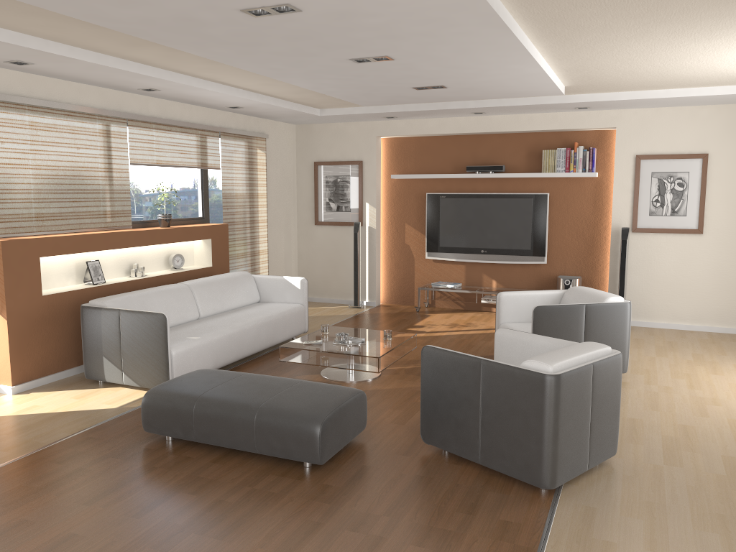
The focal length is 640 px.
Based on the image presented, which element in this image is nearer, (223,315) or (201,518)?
(201,518)

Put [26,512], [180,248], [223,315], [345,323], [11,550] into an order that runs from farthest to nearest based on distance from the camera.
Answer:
1. [345,323]
2. [180,248]
3. [223,315]
4. [26,512]
5. [11,550]

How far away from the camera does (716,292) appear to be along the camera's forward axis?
7.16 metres

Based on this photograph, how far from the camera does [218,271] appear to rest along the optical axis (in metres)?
7.36

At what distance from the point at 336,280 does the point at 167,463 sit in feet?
17.9

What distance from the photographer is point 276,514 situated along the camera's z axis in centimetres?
313

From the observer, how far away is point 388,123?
844cm

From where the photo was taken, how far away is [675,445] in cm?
399

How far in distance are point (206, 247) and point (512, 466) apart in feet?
15.8

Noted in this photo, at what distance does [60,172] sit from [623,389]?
16.4ft

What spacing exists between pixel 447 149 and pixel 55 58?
5081 millimetres

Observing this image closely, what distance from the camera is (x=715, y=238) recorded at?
7090 millimetres

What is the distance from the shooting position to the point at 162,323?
484 cm

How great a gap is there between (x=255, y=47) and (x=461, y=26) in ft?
4.51

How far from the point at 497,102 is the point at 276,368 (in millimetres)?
3809

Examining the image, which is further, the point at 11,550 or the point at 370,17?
the point at 370,17

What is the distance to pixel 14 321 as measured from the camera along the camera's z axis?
4.97m

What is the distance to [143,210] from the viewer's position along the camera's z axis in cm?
668

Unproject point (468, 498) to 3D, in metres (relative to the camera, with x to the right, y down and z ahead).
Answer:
(0.52, 1.15, 3.29)

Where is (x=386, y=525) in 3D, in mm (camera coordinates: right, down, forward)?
(87, 1184, 3030)

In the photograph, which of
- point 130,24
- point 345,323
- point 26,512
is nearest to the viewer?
point 26,512

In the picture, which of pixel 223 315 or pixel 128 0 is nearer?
pixel 128 0

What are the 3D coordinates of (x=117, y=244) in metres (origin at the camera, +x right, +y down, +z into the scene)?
(-2.32, -0.29, 5.91)
